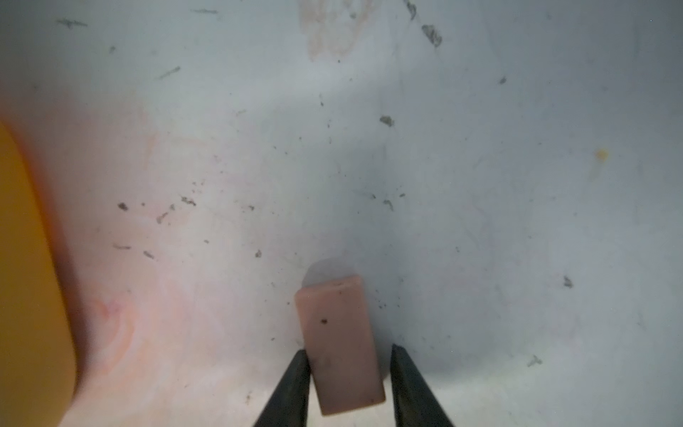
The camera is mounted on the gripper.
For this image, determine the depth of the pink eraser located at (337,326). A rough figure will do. 9cm.
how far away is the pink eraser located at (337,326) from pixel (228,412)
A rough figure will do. 6cm.
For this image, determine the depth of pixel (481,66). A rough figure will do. 9cm.
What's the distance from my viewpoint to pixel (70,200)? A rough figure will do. 9cm.
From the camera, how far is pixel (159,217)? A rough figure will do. 9cm.
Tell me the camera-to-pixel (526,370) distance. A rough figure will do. 10cm.
